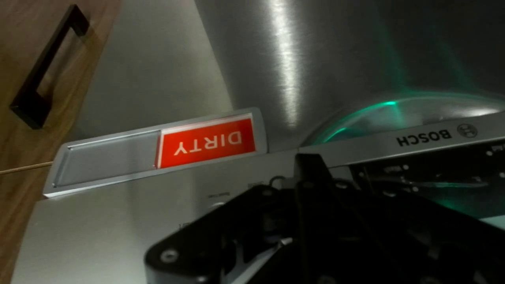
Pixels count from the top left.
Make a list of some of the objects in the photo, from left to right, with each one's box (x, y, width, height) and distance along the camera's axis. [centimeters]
1. wooden cabinet: [0, 0, 120, 174], 48.3 cm
2. wooden cabinet: [0, 167, 49, 117], 26.3 cm
3. dirty dishwasher sign magnet: [157, 116, 99, 52], 23.2 cm

